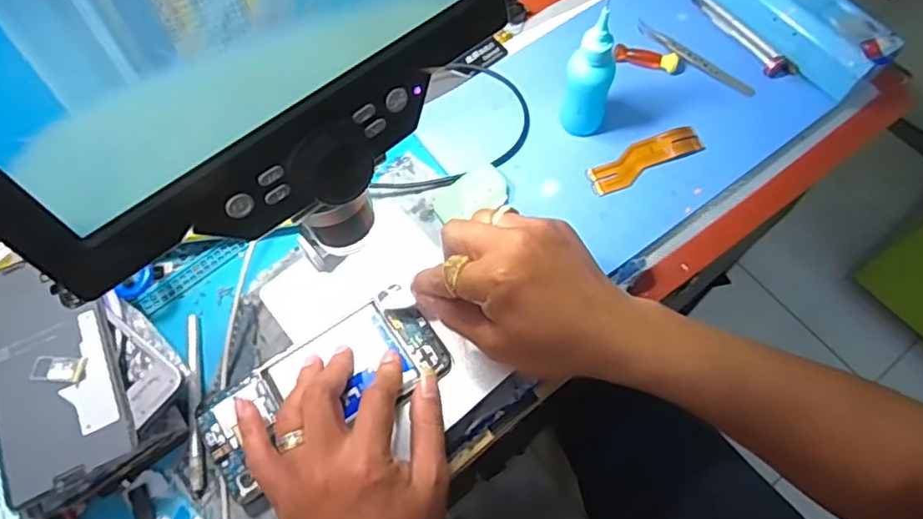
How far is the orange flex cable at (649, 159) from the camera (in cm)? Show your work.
Edge pixels: (592, 185), (696, 133)
Physical size across the view ≈ 9.3 cm
Size in pixels = √((696 - 592)² + (185 - 133)²) = 116 px
Focal length ≈ 590 px
Distance from the camera = focal length · physical size / size in pixels = 590 · 9.3 / 116 = 47.3 cm
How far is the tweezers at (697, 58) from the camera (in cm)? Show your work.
Edge pixels: (639, 26), (752, 96)
Physical size across the view ≈ 11.5 cm
Size in pixels = √((752 - 639)² + (96 - 26)²) = 133 px
Distance from the camera = focal length · physical size / size in pixels = 590 · 11.5 / 133 = 51.0 cm
